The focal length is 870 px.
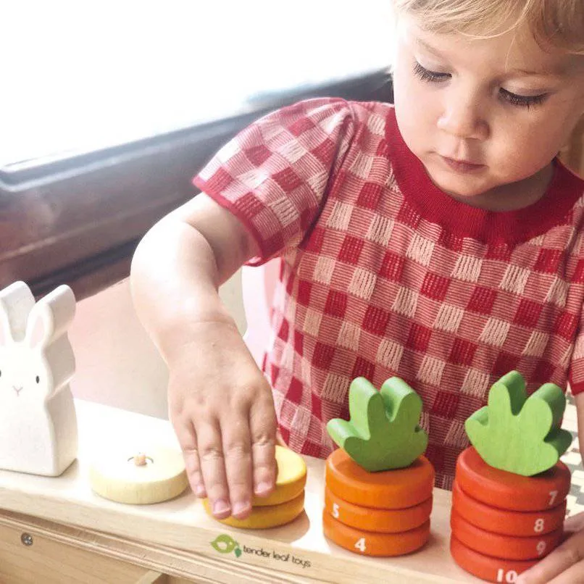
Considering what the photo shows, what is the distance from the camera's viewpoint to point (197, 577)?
547 mm

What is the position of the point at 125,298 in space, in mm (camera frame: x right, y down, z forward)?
(-190, 8, 992)

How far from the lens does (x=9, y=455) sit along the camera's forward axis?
2.00 ft

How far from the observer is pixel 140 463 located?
0.58 metres

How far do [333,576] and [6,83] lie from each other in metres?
0.53

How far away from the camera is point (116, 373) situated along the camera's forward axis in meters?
1.02

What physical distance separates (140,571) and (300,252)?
35 centimetres

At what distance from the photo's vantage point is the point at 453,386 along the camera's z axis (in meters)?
0.80

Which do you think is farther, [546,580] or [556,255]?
[556,255]

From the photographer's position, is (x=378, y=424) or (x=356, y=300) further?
(x=356, y=300)

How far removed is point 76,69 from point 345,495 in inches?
21.2

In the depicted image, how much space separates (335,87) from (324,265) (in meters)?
0.52

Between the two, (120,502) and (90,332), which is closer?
(120,502)

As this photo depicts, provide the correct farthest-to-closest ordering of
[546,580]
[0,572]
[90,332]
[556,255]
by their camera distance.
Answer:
1. [90,332]
2. [556,255]
3. [0,572]
4. [546,580]

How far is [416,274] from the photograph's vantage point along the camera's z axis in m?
0.79

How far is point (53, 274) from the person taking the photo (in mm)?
850

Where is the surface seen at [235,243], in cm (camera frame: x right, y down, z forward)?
(-5, -4, 72)

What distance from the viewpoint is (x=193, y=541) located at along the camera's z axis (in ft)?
1.78

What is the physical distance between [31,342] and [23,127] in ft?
1.00

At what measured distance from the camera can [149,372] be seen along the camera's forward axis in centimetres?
107

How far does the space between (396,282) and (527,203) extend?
0.14 meters

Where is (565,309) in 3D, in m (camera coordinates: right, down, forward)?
(0.24, 0.02, 0.77)

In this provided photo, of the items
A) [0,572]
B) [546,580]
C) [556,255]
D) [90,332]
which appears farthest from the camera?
[90,332]
